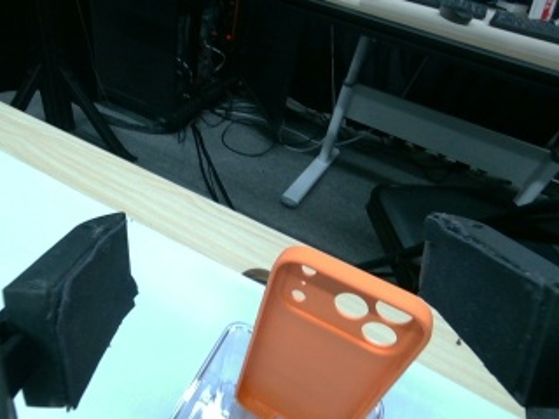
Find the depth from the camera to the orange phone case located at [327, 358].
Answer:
21.0 centimetres
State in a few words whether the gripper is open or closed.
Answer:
The gripper is open.
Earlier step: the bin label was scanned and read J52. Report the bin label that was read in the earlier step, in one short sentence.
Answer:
The bin label was J52.
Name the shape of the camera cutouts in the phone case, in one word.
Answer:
Round
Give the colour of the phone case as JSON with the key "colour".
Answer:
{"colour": "orange"}
